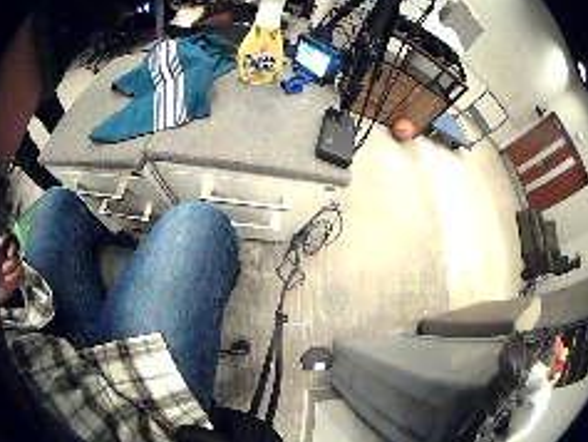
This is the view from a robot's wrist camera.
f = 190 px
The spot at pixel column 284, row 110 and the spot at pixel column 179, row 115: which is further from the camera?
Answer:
the spot at pixel column 284, row 110
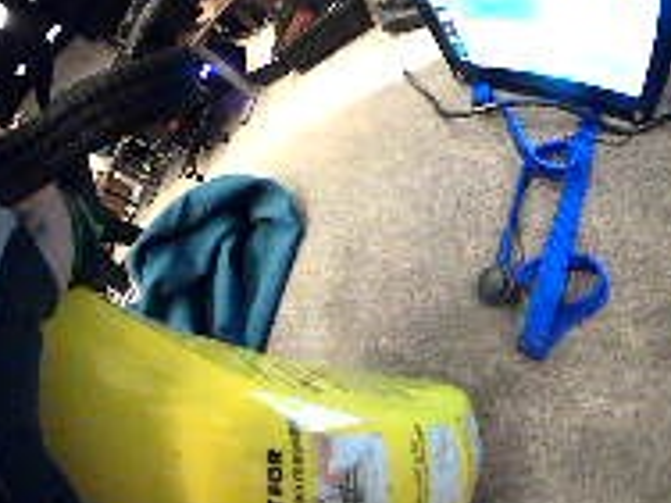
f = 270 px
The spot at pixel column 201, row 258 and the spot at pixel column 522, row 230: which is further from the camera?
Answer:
the spot at pixel column 201, row 258
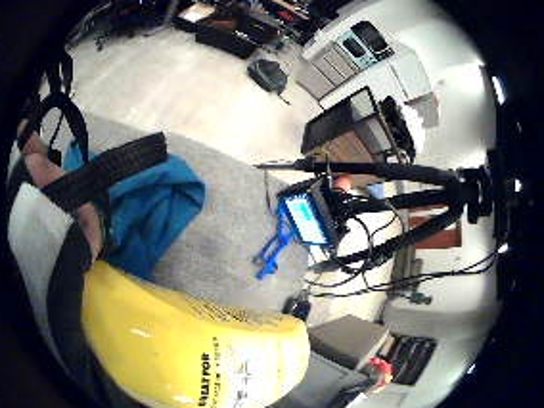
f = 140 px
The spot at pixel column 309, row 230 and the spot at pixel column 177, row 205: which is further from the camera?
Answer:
the spot at pixel column 309, row 230
